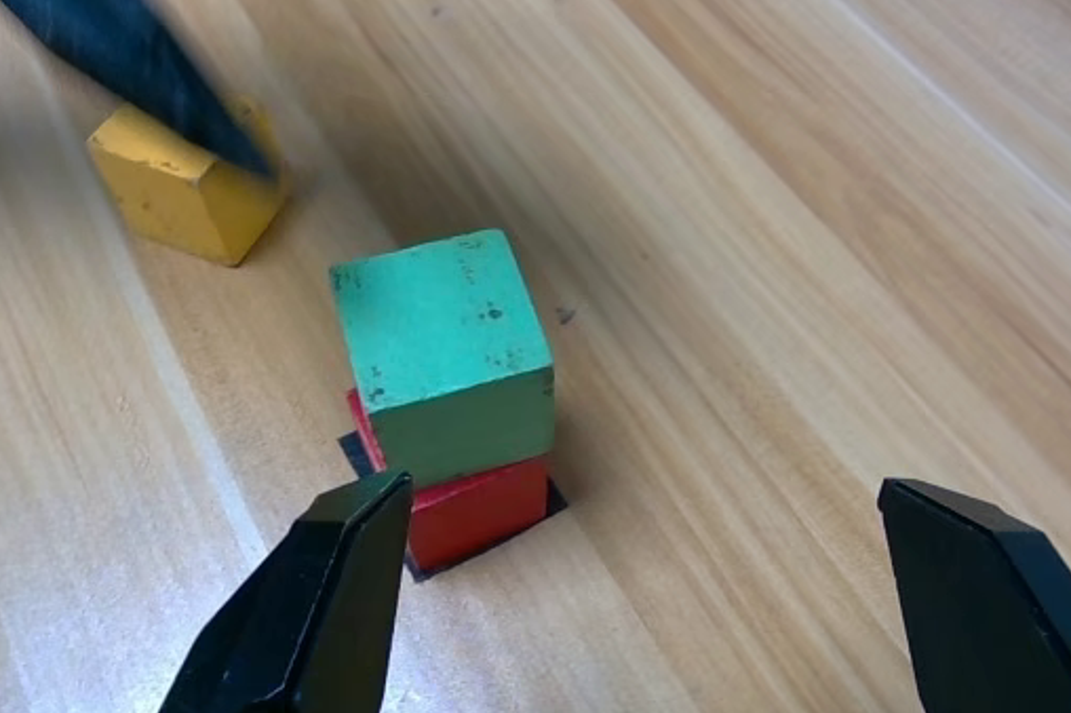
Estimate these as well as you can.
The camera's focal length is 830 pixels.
How wide is the green block at (450, 353) from the gripper's point of view, in m? Just the number. 0.041
Straight-line distance, the green block at (450, 353) to the yellow block at (178, 195), in m? Just the number. 0.142
The green block at (450, 353) — depth, in m? Just the number. 0.181
